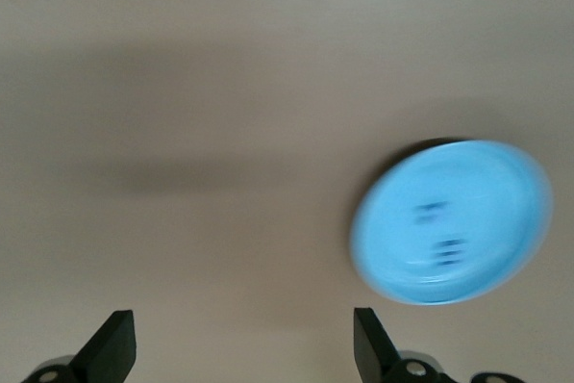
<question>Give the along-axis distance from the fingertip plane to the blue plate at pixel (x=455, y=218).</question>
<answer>To be level with the blue plate at pixel (x=455, y=218), the gripper must still advance 23.8 centimetres.</answer>
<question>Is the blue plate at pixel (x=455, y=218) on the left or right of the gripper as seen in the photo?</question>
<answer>Measured against the claw, the blue plate at pixel (x=455, y=218) lies right.</answer>
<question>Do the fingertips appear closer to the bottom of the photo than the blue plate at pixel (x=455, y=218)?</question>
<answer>Yes.</answer>
